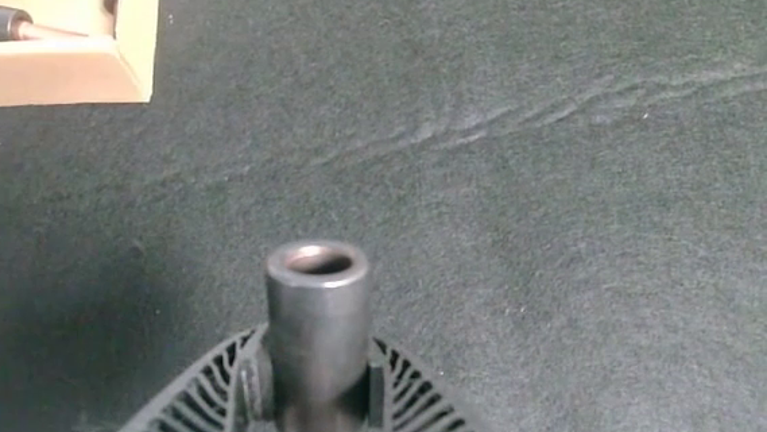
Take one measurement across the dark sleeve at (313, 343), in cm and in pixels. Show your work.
Physical size ~ 2.0 cm
Edges: (266, 343), (368, 345)
Size in pixels = sqrt((368 - 266)**2 + (345 - 343)**2) = 102 px
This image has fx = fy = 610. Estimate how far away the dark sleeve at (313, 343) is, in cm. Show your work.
Depth = focal length * physical size / size in pixels = 610 * 2.0 / 102 = 12.0 cm
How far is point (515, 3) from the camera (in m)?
0.281
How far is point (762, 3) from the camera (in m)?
0.277
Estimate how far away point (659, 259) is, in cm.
24.6
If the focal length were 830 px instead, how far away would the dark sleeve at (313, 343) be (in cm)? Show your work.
Depth = focal length * physical size / size in pixels = 830 * 2.0 / 102 = 16.3 cm
